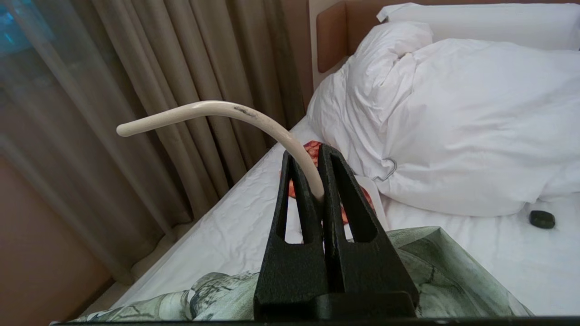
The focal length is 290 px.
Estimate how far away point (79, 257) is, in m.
1.462
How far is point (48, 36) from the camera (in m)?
1.169
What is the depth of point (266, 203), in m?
1.084
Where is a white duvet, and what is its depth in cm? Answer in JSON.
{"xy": [458, 107], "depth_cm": 82.9}
